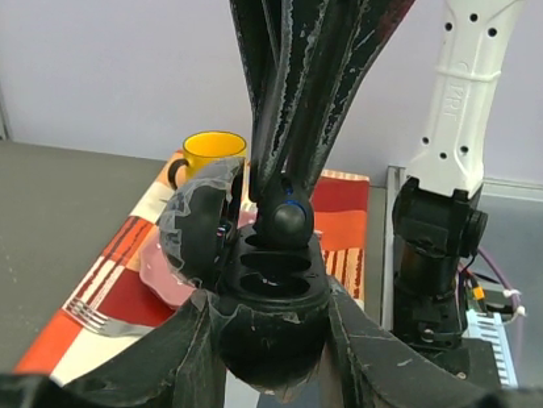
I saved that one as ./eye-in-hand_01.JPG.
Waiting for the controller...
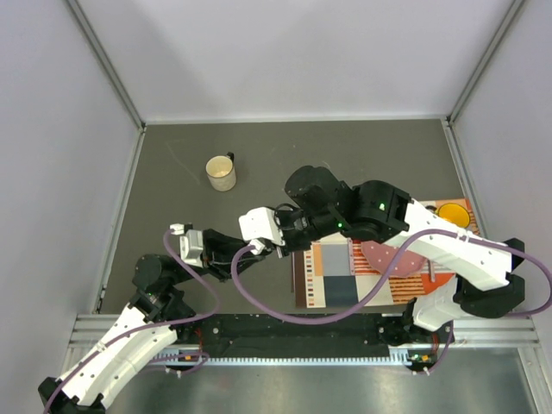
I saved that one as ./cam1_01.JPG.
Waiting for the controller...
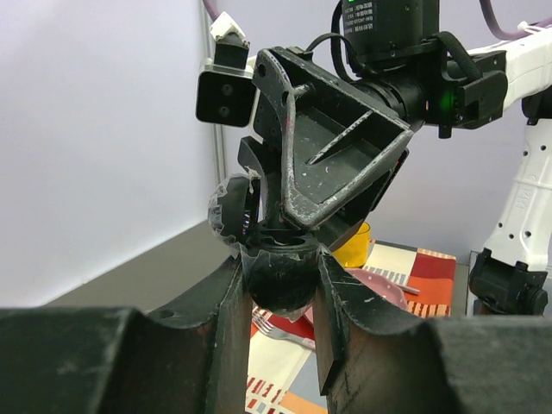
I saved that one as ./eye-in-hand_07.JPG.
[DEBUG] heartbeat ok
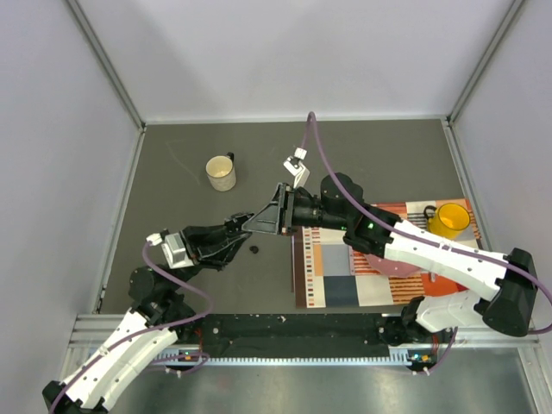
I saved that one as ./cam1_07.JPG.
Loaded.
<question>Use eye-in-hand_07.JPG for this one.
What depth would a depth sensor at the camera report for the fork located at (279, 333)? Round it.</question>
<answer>55 cm.</answer>
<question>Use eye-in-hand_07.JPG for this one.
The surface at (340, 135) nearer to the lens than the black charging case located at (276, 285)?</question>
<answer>No.</answer>
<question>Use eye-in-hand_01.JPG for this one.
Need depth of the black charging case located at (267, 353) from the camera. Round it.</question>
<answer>9 cm.</answer>
